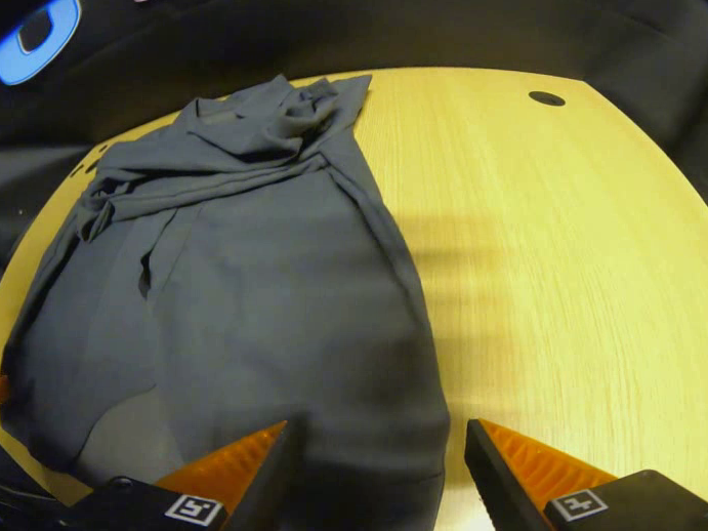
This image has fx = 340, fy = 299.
<question>What's the depth of pixel (402, 333) in this frame? Round it.</question>
<answer>0.19 m</answer>
<question>What's the depth of pixel (622, 128) in this frame? Round it.</question>
<answer>0.30 m</answer>
<question>What's the depth of pixel (480, 140) in this frame? Round it.</question>
<answer>0.30 m</answer>
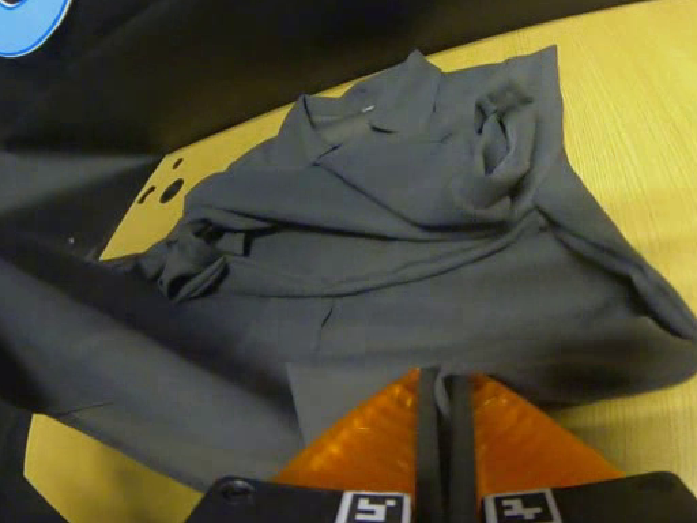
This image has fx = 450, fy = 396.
<question>What's the depth of pixel (415, 149) in this frame? Round it.</question>
<answer>0.37 m</answer>
<question>What's the depth of pixel (553, 254) in this frame? Round it.</question>
<answer>0.25 m</answer>
<question>What's the depth of pixel (621, 36) in this frame? Round it.</question>
<answer>0.34 m</answer>
